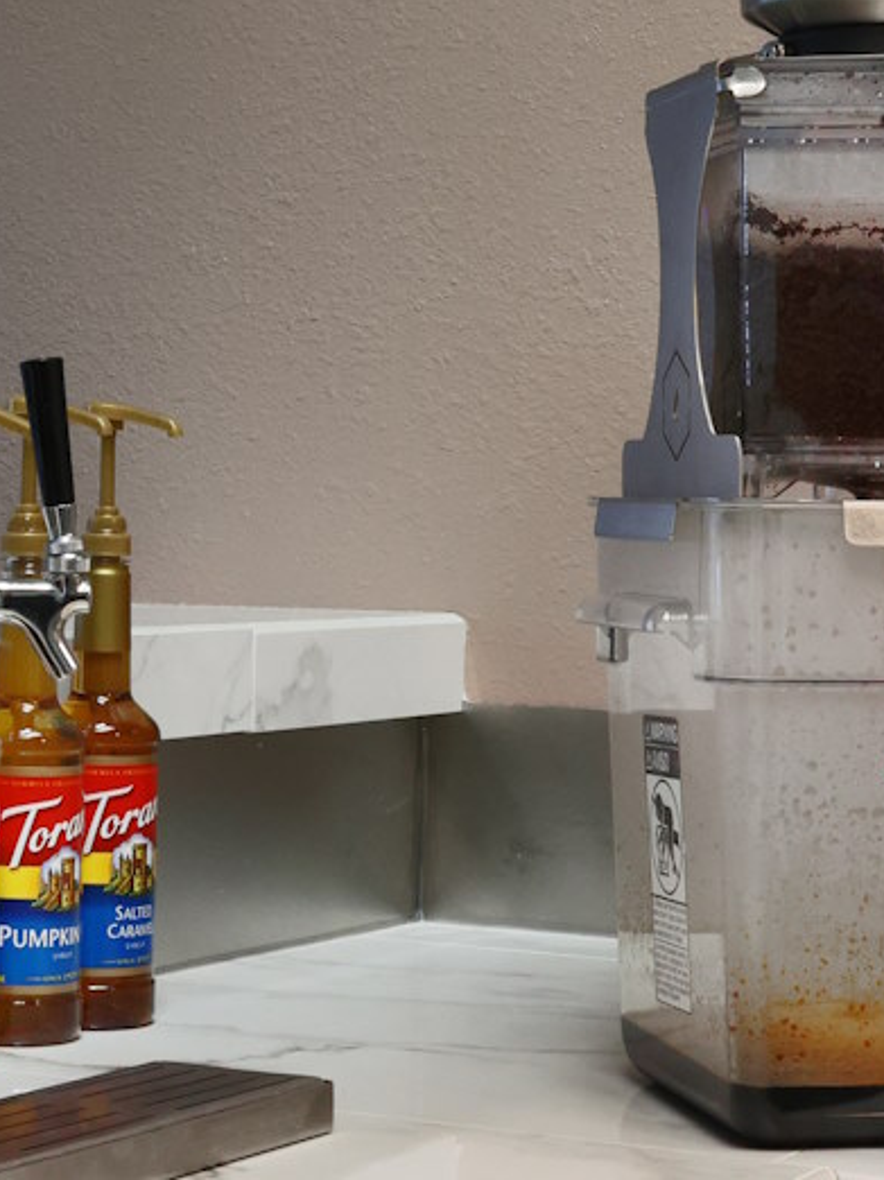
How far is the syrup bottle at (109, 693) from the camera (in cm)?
131.9
